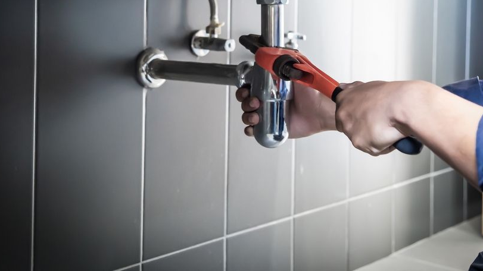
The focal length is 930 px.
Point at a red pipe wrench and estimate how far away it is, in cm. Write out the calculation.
Location: (305, 75)
Opposite edges: (240, 36), (421, 150)
Apparent size = sqrt((421 - 240)^2 + (150 - 36)^2) = 214 px
Actual size ≈ 29.7 cm
Distance from the camera = focal length * actual size / apparent size = 930 * 29.7 / 214 = 129.1 cm
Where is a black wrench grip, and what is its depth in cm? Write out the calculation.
Location: (400, 144)
Opposite edges: (332, 93), (419, 153)
Apparent size = sqrt((419 - 332)^2 + (153 - 93)^2) = 106 px
Actual size ≈ 13.1 cm
Distance from the camera = focal length * actual size / apparent size = 930 * 13.1 / 106 = 114.9 cm
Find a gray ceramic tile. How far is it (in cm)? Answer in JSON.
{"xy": [184, 104], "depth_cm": 169.2}
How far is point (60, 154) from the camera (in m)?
1.494
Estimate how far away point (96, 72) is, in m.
1.544
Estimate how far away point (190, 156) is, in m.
1.712
